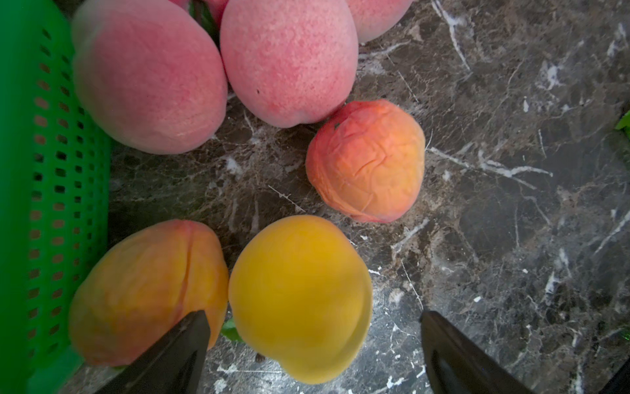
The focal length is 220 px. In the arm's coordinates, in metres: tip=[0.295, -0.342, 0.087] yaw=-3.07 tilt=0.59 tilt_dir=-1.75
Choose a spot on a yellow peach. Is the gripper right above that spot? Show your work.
Yellow peach: at (300, 273)
Going straight down, the gripper lands at: (311, 318)
Gap right in the image ≈ -0.005 m
Gap up in the image ≈ 0.018 m
Image right, in the arm's axes = (cos(yaw), sin(yaw)) = (cos(-3.07), sin(-3.07)) = (-0.997, -0.072)
Image up, in the arm's axes = (-sin(yaw), cos(yaw)) = (0.072, -0.997)
Move = gap right × image right + gap up × image up = -0.005 × (-0.997, -0.072) + 0.018 × (0.072, -0.997) = (0.006, -0.018) m
Goal = tip + move = (0.295, -0.342) + (0.006, -0.018) = (0.301, -0.360) m
Length of the move = √(0.006² + (-0.018)²) = 0.019 m
Lined up (within 0.02 m)? 0.019 < 0.02, so yes
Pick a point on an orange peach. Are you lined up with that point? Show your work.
Orange peach: at (146, 289)
Going straight down, the gripper lands at: (311, 318)
Gap right in the image ≈ -0.073 m
Gap up in the image ≈ 0.012 m
Image right, in the arm's axes = (cos(yaw), sin(yaw)) = (cos(-3.07), sin(-3.07)) = (-0.997, -0.072)
Image up, in the arm's axes = (-sin(yaw), cos(yaw)) = (0.072, -0.997)
Move = gap right × image right + gap up × image up = -0.073 × (-0.997, -0.072) + 0.012 × (0.072, -0.997) = (0.074, -0.007) m
Goal = tip + move = (0.295, -0.342) + (0.074, -0.007) = (0.369, -0.349) m
Length of the move = √(0.074² + (-0.007)²) = 0.074 m
Lined up (within 0.02 m)? 0.074 ≥ 0.02, so no
